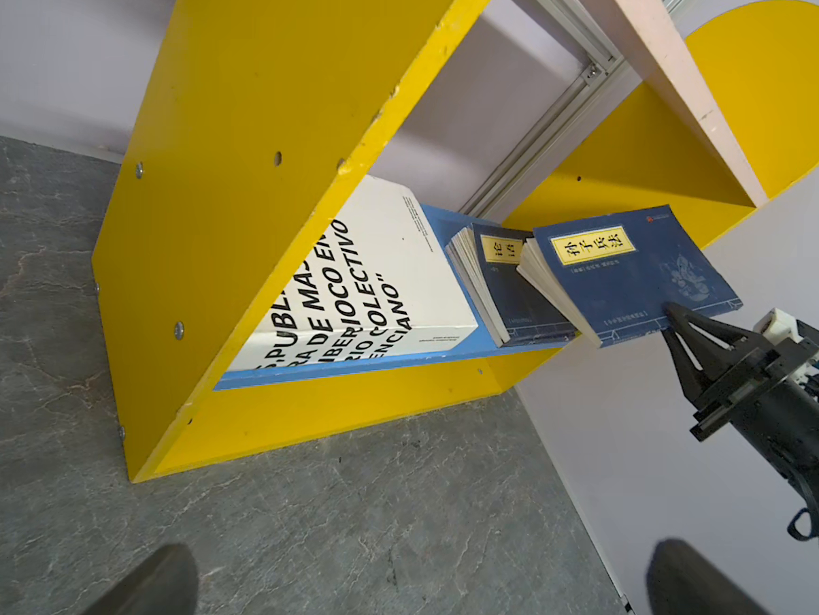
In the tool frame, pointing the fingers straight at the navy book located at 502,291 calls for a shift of 10.6 centimetres right and 12.5 centimetres down.
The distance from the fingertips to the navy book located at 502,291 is 43.9 centimetres.
